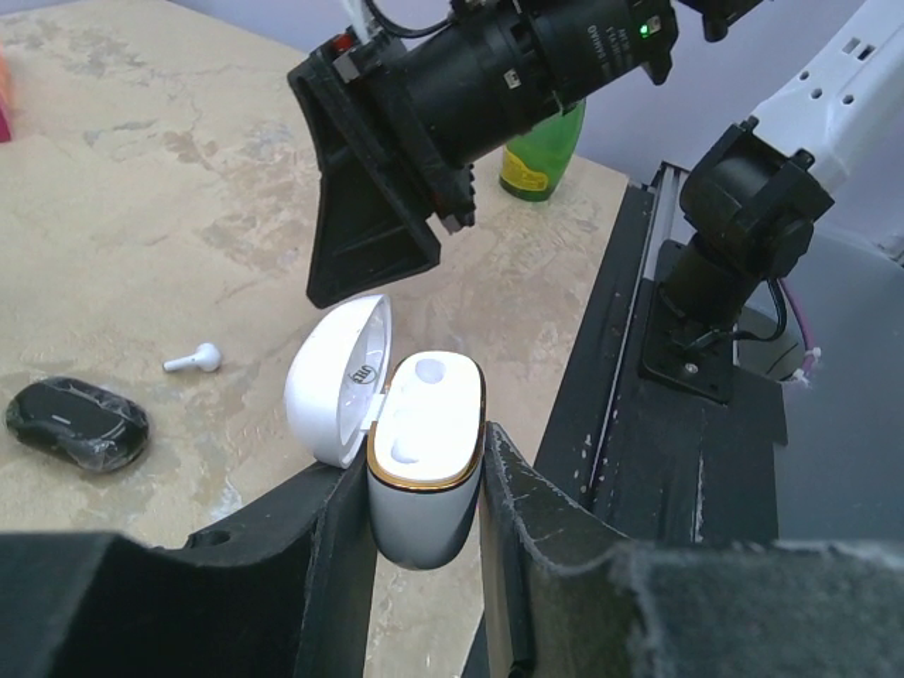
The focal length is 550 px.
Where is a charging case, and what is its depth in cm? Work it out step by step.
Position in the image: (421, 417)
Opposite edges: (324, 318), (472, 516)
Size in pixels = sqrt((472 - 324)^2 + (516 - 318)^2) = 247 px
True size: about 5.0 cm
Distance = focal length * true size / size in pixels = 550 * 5.0 / 247 = 11.1 cm
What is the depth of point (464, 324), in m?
0.411
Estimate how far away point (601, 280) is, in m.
0.492
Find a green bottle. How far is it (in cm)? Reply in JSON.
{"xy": [538, 156], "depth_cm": 52.2}
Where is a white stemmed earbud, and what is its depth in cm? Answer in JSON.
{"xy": [205, 359], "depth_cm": 32.5}
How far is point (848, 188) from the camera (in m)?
0.620
